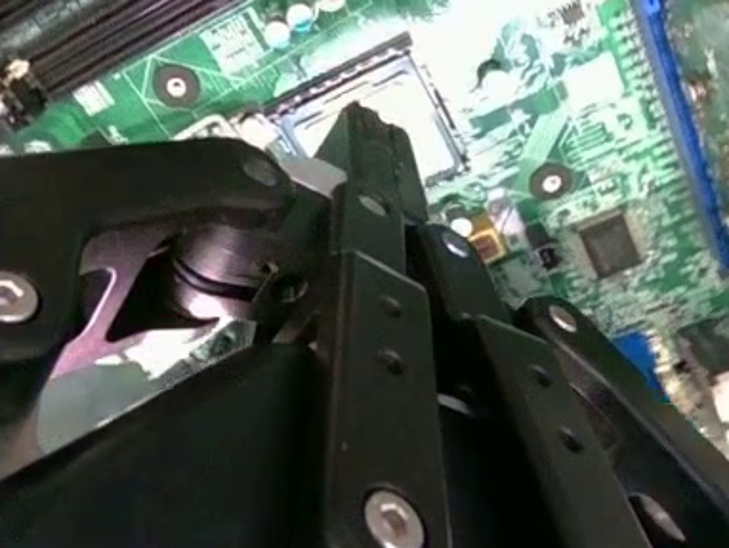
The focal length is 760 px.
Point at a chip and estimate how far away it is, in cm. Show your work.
Position in the image: (609, 245)
Endpoints: (587, 254), (633, 235)
Size in pixels = sqrt((633 - 587)^2 + (254 - 235)^2) = 50 px
True size ≈ 1.4 cm
Depth = focal length * true size / size in pixels = 760 * 1.4 / 50 = 21.3 cm
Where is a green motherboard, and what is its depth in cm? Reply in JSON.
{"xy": [478, 16], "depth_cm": 18.5}
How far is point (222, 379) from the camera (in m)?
0.079
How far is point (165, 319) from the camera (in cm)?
11.0
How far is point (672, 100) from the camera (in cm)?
18.8
